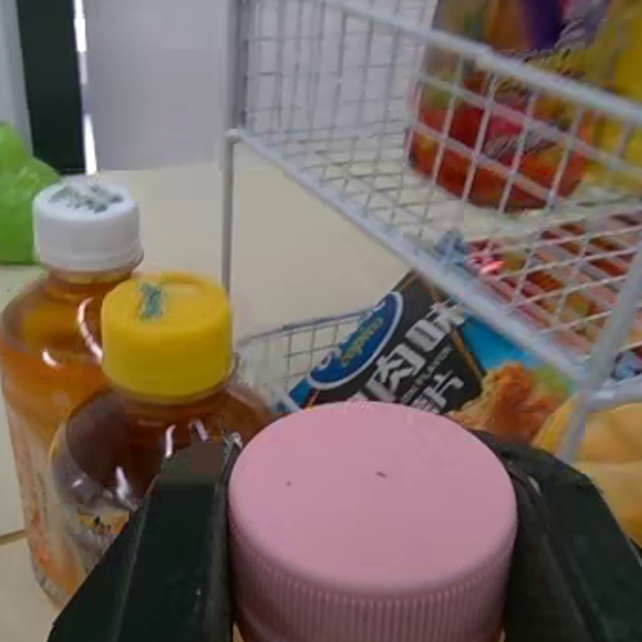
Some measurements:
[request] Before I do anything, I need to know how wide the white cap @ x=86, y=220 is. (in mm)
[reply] approx. 27 millimetres
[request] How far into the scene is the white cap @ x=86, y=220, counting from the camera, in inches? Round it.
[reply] approx. 8 inches
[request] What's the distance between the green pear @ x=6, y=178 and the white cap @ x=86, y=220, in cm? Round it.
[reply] approx. 31 centimetres
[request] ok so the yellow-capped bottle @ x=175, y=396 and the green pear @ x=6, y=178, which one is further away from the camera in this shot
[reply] the green pear
